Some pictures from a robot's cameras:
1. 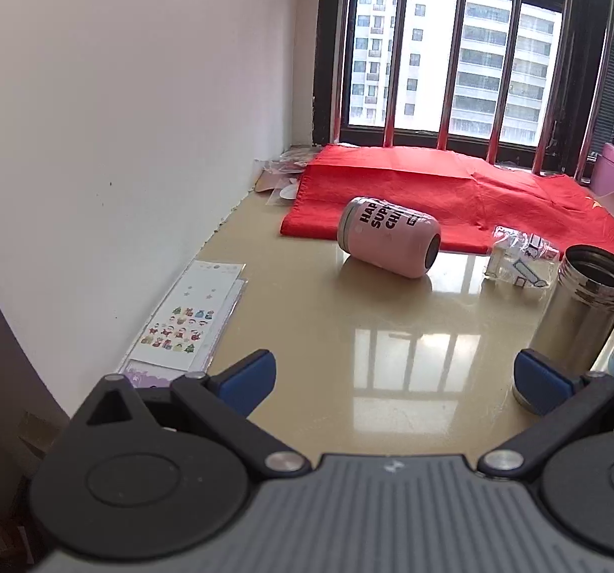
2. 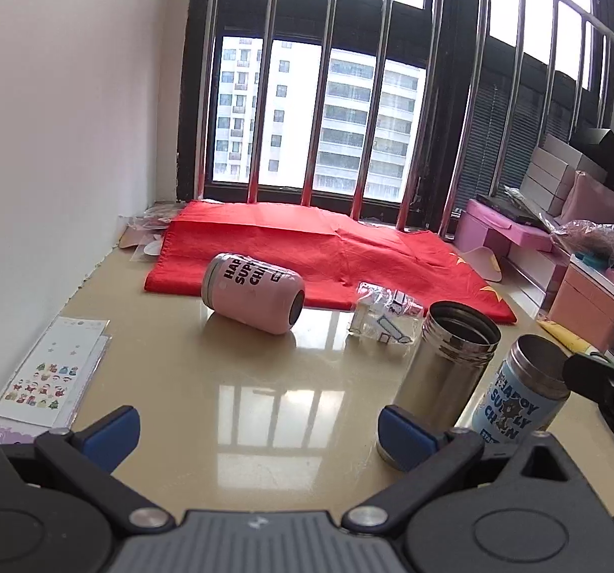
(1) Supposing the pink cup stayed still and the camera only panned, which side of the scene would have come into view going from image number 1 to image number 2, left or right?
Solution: right
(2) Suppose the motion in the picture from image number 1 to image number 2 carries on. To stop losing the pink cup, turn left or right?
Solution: left
